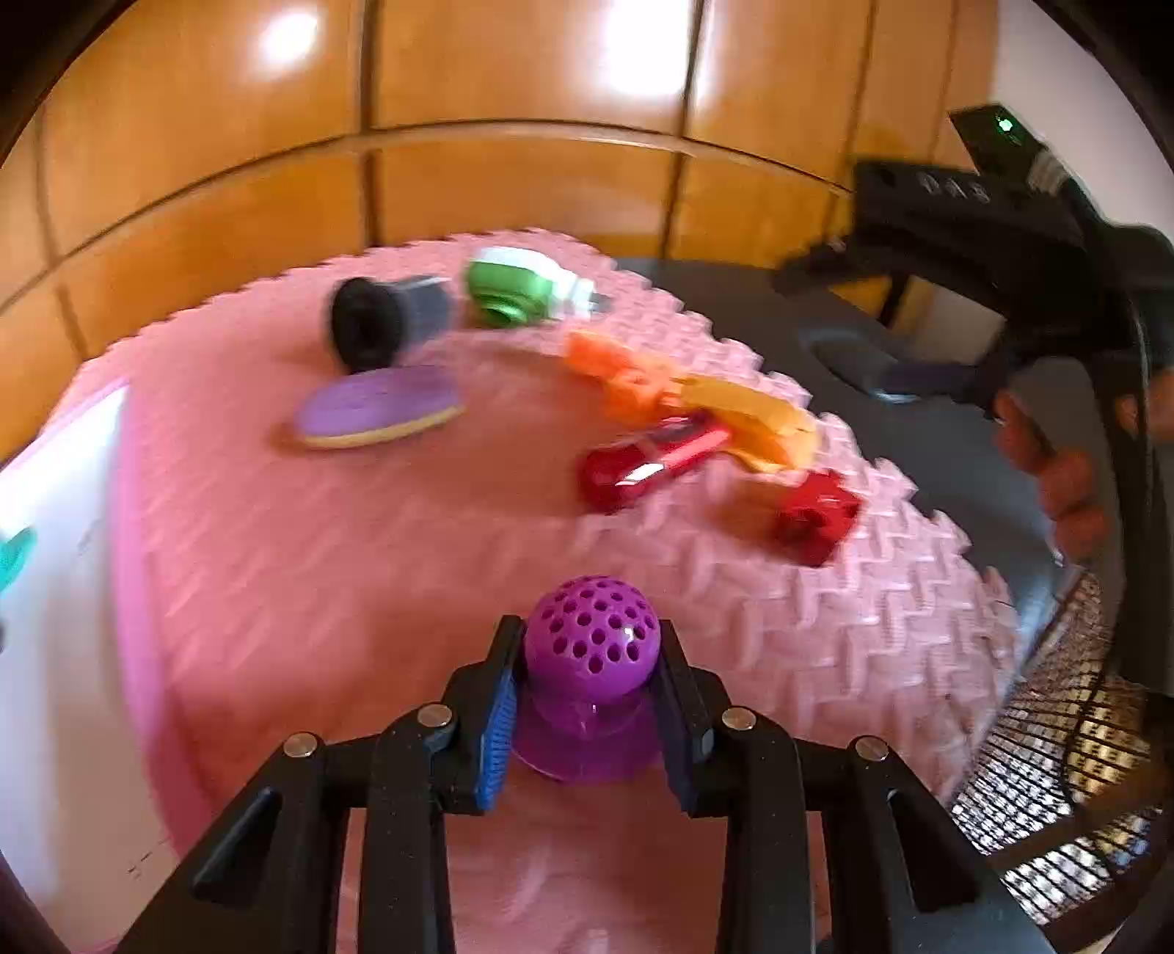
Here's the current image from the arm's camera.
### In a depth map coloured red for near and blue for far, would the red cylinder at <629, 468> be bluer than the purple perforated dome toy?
yes

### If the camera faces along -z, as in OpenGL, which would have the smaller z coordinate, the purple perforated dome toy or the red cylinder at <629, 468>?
the red cylinder

